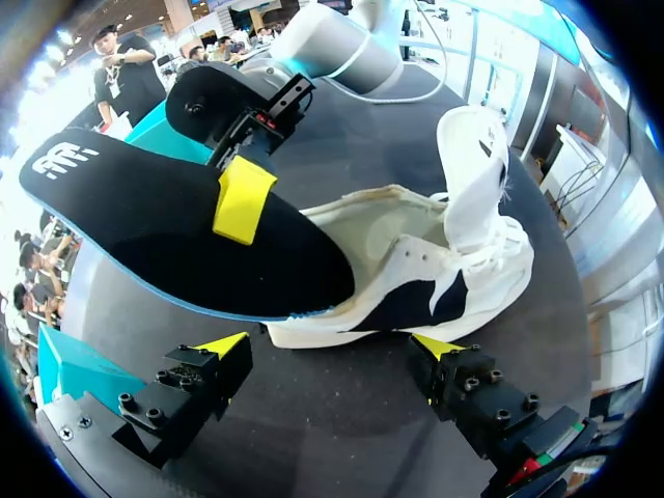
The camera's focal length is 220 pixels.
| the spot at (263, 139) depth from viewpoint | 12.3cm |
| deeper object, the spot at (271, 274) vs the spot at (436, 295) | The spot at (436, 295) |
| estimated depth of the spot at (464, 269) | 12.7cm |
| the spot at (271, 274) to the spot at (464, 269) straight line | 12.0cm |
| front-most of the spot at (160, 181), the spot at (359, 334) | The spot at (160, 181) |
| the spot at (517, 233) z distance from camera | 12.2cm |
